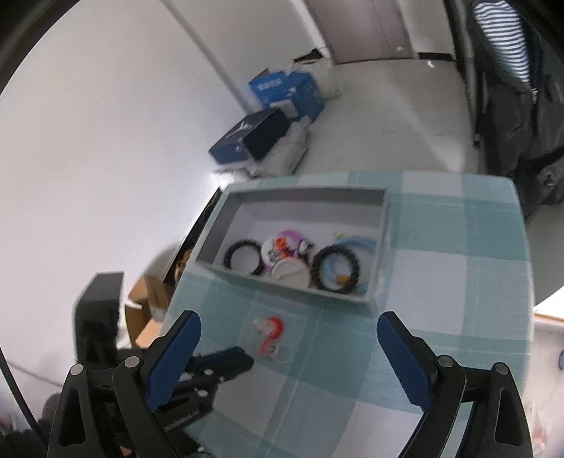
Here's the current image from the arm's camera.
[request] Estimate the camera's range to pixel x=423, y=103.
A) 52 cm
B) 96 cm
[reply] B) 96 cm
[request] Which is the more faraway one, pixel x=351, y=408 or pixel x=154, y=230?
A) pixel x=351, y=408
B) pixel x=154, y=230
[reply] B) pixel x=154, y=230
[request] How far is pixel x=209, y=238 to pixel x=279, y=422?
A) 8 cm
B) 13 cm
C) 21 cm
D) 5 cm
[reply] C) 21 cm
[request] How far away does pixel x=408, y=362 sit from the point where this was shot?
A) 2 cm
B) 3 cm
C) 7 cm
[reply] C) 7 cm
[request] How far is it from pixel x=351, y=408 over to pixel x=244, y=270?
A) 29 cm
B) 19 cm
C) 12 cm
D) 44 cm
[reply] B) 19 cm
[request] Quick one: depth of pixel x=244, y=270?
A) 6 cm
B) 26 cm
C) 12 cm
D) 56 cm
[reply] B) 26 cm
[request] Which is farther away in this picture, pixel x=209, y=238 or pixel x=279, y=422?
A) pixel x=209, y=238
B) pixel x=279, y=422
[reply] A) pixel x=209, y=238
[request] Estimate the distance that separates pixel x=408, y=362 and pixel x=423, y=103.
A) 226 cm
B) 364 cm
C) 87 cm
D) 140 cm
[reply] D) 140 cm
